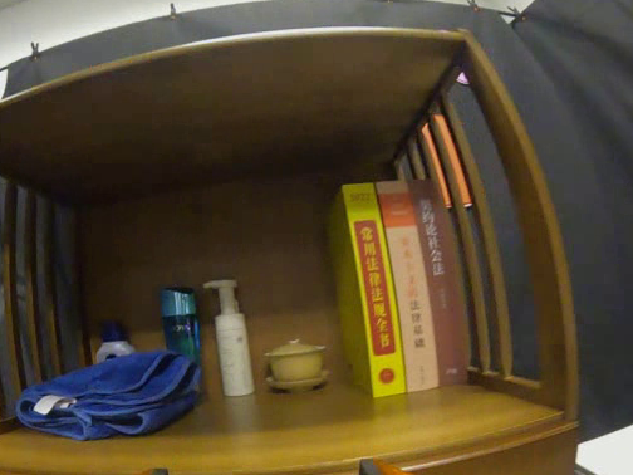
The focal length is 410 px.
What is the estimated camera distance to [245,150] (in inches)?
22.30

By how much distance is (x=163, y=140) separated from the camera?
1.609ft

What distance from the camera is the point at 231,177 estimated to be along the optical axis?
0.65 meters

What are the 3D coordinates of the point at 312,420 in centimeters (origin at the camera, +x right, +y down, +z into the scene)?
(-0.1, 20.1, 36.1)

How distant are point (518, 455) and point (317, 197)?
51.7 centimetres

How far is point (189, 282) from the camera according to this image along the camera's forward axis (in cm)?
61.5

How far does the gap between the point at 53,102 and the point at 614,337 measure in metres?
1.41

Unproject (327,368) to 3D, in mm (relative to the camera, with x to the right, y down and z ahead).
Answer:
(19, 218, 573)

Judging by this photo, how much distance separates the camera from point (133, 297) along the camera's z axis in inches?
23.78

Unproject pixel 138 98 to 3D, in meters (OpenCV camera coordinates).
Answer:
(-0.179, -0.178, 0.388)

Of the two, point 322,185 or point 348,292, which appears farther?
point 322,185

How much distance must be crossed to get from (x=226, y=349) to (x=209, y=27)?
1.32 metres

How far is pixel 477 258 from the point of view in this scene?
441 millimetres

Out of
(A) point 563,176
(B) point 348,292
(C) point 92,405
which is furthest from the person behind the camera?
(A) point 563,176

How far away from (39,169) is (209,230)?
28.7cm

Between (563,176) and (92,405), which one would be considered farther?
(563,176)

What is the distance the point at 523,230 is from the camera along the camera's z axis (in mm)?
321

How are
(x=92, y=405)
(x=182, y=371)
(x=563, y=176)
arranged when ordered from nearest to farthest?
(x=92, y=405) → (x=182, y=371) → (x=563, y=176)

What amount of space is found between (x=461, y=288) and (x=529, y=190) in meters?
0.20

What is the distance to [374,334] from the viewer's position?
44.6cm

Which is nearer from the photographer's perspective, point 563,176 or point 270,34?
point 270,34

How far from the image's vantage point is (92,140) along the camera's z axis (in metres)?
0.44

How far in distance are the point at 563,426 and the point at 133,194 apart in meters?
0.68
